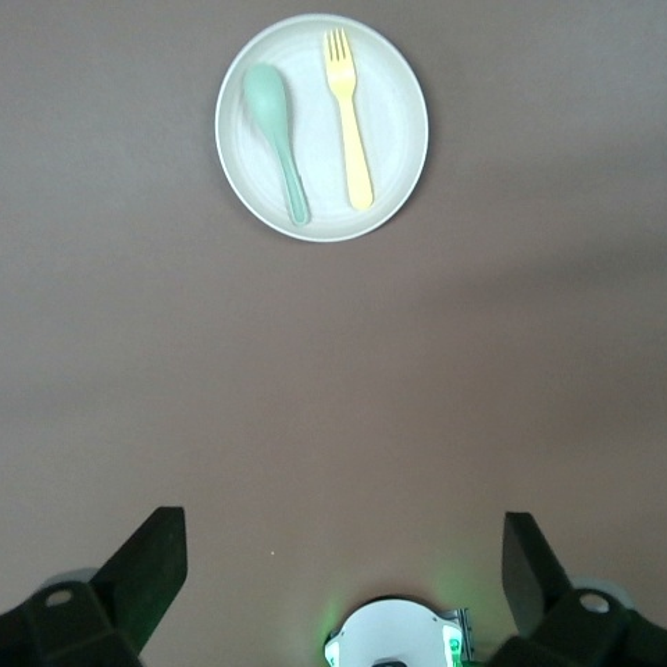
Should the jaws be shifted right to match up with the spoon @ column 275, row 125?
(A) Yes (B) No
B
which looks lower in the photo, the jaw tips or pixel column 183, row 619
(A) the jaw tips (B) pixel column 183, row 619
B
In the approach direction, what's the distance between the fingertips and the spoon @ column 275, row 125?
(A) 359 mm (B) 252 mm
A
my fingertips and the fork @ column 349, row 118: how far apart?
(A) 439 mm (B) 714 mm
A
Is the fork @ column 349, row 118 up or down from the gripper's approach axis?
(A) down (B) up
B
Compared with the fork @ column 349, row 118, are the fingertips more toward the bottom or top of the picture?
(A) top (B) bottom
B
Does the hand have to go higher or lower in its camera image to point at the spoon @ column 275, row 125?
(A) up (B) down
A
